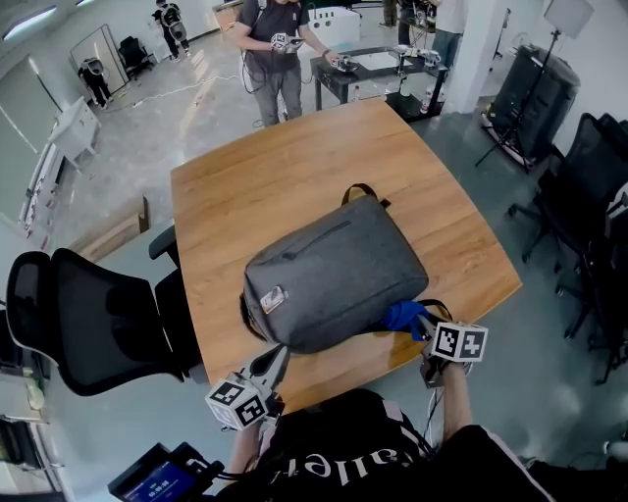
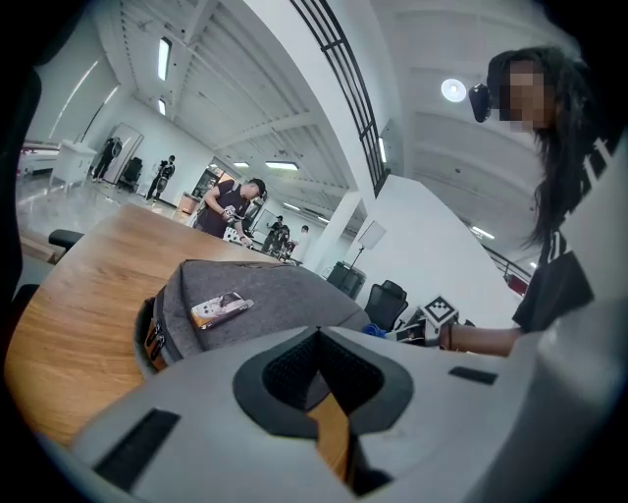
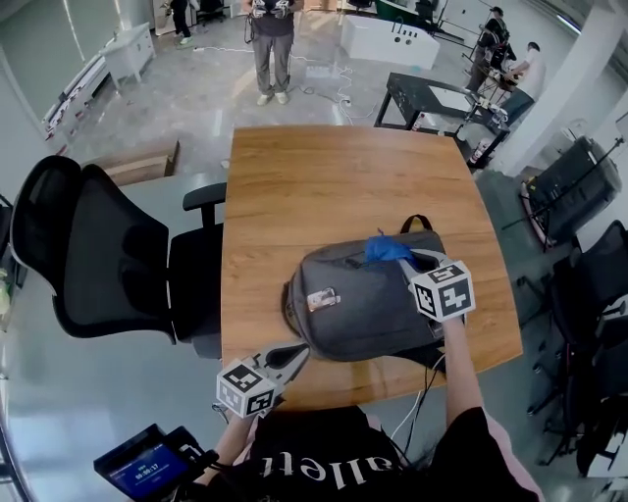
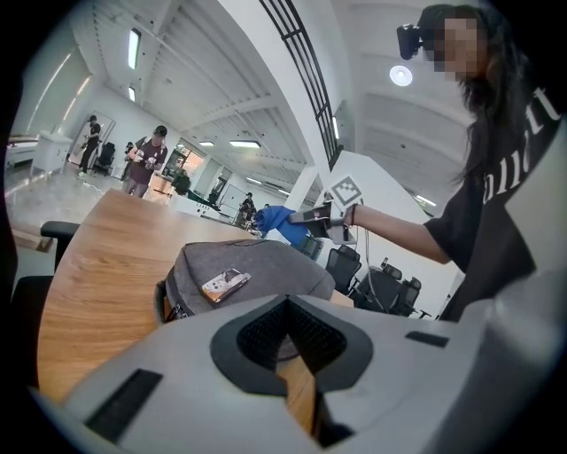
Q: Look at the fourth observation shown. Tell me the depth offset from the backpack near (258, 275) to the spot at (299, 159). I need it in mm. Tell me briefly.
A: The spot at (299, 159) is farther by 2877 millimetres.
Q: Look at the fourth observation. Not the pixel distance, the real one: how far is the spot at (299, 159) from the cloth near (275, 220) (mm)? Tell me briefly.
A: It comes to 3259 millimetres.
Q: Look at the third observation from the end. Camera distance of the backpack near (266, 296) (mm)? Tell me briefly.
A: I'd say 220 millimetres.
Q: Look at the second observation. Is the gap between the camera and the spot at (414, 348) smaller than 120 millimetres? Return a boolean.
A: True
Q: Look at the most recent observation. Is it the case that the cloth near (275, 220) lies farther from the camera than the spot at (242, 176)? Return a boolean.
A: False
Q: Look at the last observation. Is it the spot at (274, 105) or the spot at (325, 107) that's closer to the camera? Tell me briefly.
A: Looks like the spot at (274, 105).
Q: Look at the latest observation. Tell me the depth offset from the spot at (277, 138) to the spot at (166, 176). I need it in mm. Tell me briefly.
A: Looks like 1274 millimetres.
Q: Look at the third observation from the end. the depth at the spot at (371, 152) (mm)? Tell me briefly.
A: Around 2635 millimetres.
